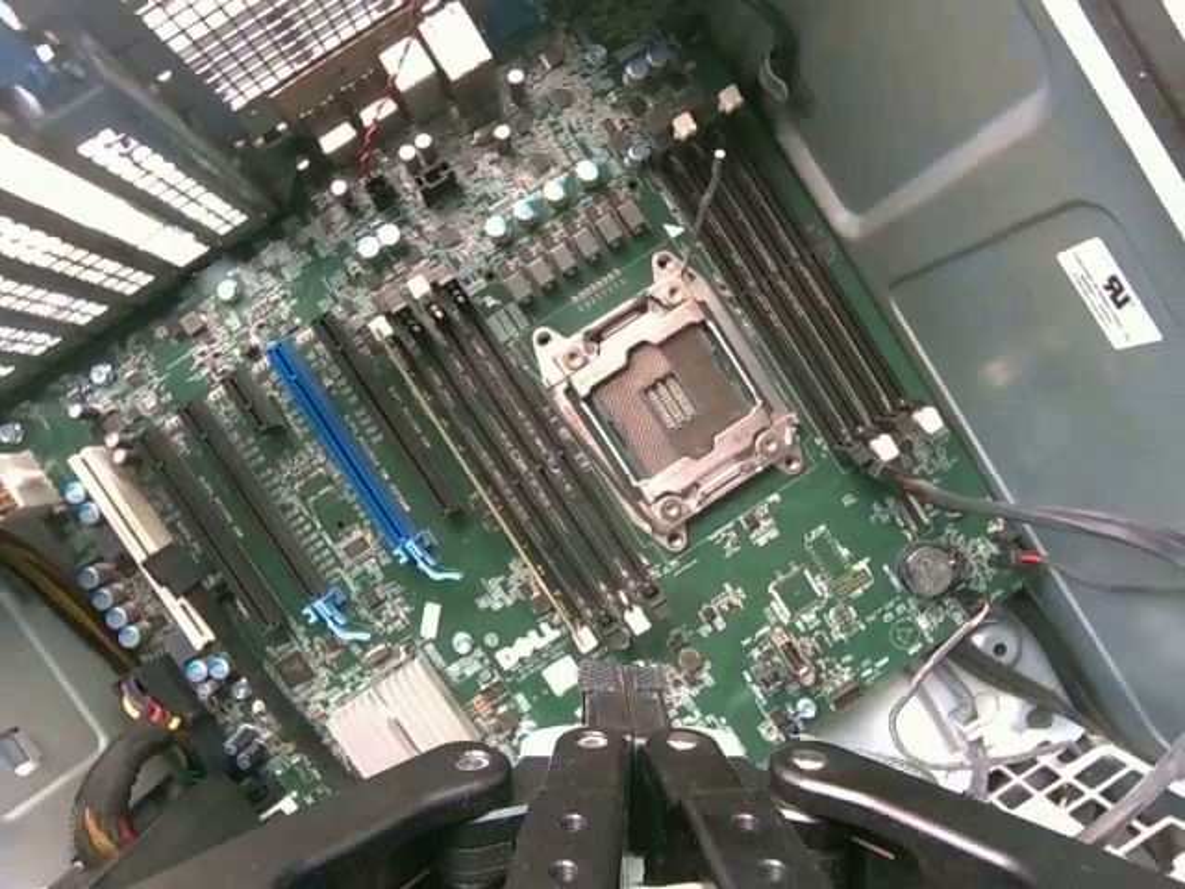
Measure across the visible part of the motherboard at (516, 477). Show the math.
True span ~ 30.4 cm
Opposite edges: (191, 682), (851, 267)
Span in pixels = sqrt((851 - 191)**2 + (682 - 267)**2) = 780 px
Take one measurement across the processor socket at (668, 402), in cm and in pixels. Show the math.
True span ~ 8.2 cm
Opposite edges: (611, 312), (726, 492)
Span in pixels = sqrt((726 - 611)**2 + (492 - 312)**2) = 214 px
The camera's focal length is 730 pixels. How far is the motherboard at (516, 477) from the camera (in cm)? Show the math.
Depth = focal length * true span / span in pixels = 730 * 30.4 / 780 = 28.5 cm
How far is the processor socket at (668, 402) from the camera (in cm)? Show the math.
Depth = focal length * true span / span in pixels = 730 * 8.2 / 214 = 28.0 cm
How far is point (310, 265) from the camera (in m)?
0.282
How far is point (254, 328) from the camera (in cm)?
28.2
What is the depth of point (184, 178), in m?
0.224
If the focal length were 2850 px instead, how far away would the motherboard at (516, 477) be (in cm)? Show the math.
Depth = focal length * true span / span in pixels = 2850 * 30.4 / 780 = 111.1 cm
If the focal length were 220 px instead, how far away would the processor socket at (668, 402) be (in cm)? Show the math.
Depth = focal length * true span / span in pixels = 220 * 8.2 / 214 = 8.4 cm
